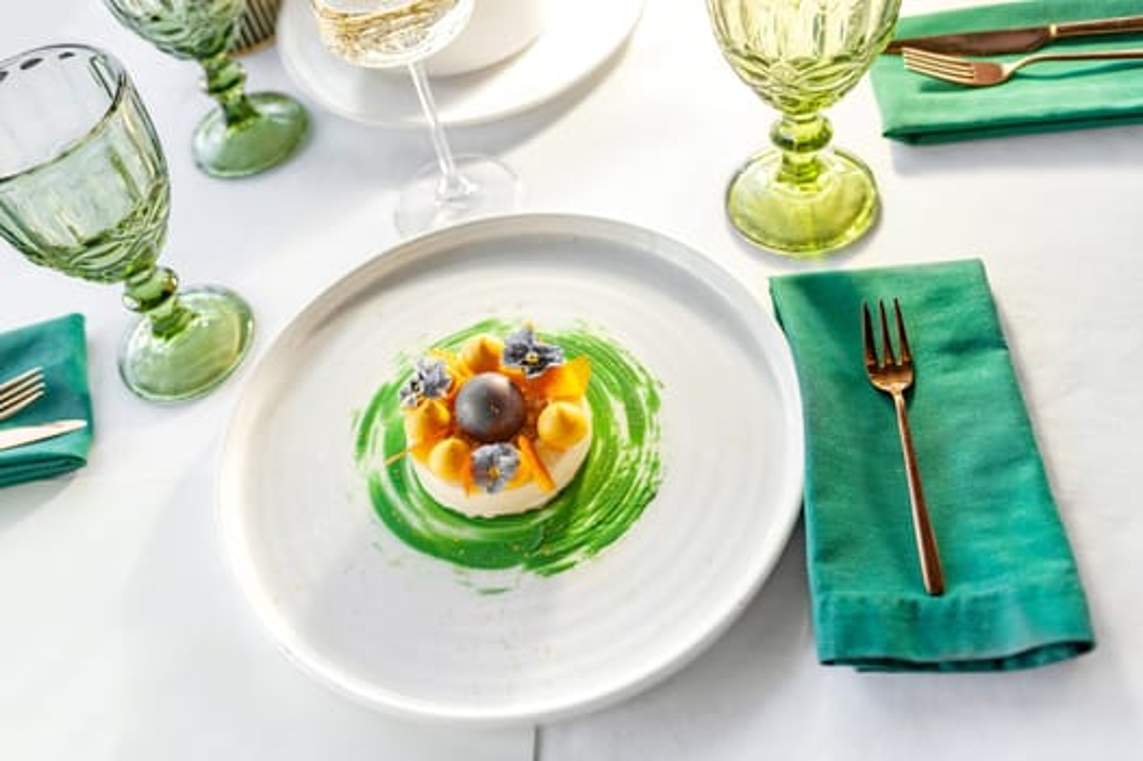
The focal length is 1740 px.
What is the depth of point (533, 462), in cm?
79.5
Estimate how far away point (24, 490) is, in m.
0.89
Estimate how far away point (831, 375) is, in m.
0.82
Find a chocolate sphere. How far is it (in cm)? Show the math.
Location: (490, 407)
Edge pixels: (468, 383), (513, 435)
Size in pixels = √((513 - 468)² + (435 - 383)²) = 69 px
Physical size ≈ 3.2 cm
Depth = focal length · physical size / size in pixels = 1740 · 3.2 / 69 = 80.7 cm
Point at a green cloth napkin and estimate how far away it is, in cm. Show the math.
Location: (957, 479)
Edge pixels: (865, 270), (978, 670)
Size in pixels = √((978 - 865)² + (670 - 270)²) = 416 px
Physical size ≈ 18.4 cm
Depth = focal length · physical size / size in pixels = 1740 · 18.4 / 416 = 77.0 cm
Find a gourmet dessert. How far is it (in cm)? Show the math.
Location: (496, 422)
Edge pixels: (411, 462), (589, 379)
Size in pixels = √((589 - 411)² + (462 - 379)²) = 196 px
Physical size ≈ 9.1 cm
Depth = focal length · physical size / size in pixels = 1740 · 9.1 / 196 = 80.8 cm
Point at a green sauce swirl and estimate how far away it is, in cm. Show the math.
Location: (559, 518)
Edge pixels: (374, 507), (659, 440)
Size in pixels = √((659 - 374)² + (507 - 440)²) = 293 px
Physical size ≈ 13.8 cm
Depth = focal length · physical size / size in pixels = 1740 · 13.8 / 293 = 82.0 cm
